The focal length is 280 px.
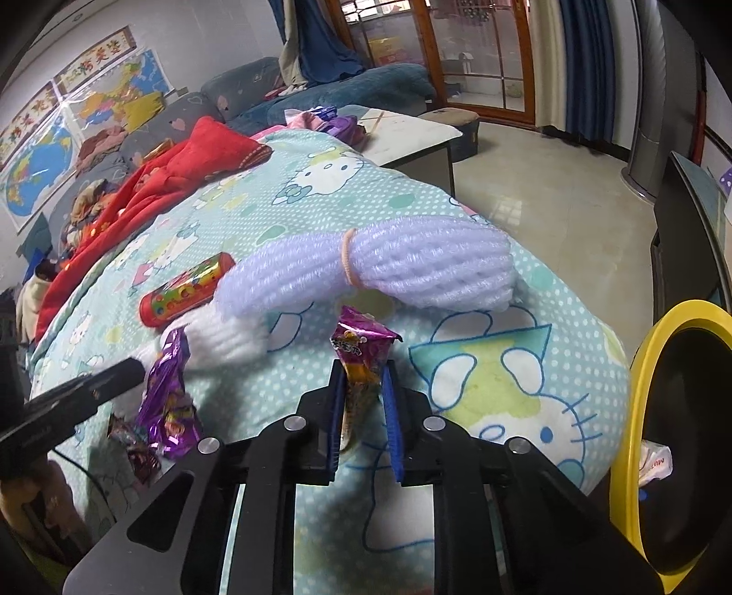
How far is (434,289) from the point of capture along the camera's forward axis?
0.366ft

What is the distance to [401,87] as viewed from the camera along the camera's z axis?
145.6 cm

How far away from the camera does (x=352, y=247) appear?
12.3 centimetres

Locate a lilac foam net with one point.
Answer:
(412, 266)

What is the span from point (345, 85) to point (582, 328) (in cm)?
174.4

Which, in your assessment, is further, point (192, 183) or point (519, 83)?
point (519, 83)

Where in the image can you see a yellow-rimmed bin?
(641, 366)

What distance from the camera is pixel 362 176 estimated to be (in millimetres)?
245

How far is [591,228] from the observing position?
823 mm

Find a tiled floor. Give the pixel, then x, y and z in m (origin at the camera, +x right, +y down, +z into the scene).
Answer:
(549, 192), at (0.837, -0.487, 0.996)

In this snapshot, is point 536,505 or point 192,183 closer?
point 536,505

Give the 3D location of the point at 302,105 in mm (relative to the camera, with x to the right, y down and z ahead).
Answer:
(-386, -1227, 1425)

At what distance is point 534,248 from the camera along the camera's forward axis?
0.844 m

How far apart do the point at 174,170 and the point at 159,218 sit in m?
0.094

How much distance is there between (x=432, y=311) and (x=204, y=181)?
47.2cm

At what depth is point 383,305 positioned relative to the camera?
0.488 feet

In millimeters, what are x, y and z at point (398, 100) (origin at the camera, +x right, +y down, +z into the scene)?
(222, -1293, 1474)

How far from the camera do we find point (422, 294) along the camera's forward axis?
0.114 m

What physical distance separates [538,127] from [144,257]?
2074 millimetres

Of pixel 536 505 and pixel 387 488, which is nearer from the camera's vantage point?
pixel 536 505

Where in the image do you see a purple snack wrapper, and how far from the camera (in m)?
[362, 343], 0.109 m
